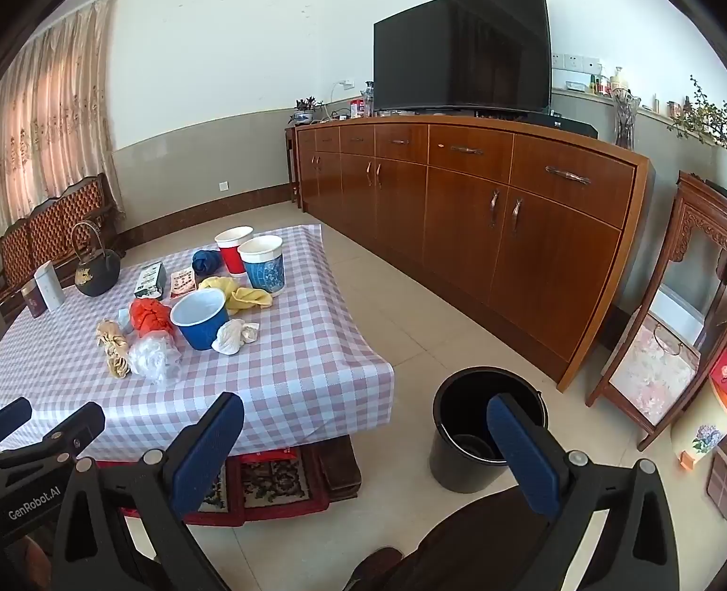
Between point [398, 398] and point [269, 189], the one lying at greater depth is point [269, 189].
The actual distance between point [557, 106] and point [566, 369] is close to 1.02 meters.
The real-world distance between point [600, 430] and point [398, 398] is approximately 0.69 meters.
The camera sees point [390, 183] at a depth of 1.29 meters.
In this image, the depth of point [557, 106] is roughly 0.79 meters.
